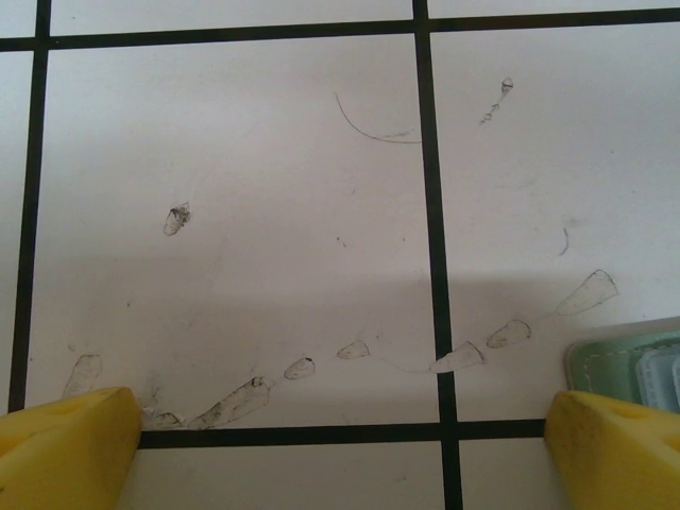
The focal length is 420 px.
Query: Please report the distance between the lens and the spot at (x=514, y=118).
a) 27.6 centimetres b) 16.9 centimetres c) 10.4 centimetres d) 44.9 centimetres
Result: c)
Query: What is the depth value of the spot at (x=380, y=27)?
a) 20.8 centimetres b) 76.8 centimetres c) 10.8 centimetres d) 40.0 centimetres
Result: c)
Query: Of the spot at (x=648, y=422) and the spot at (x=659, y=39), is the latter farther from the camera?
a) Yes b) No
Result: a)
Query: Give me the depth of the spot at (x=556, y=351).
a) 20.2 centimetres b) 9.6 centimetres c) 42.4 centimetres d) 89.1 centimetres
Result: b)
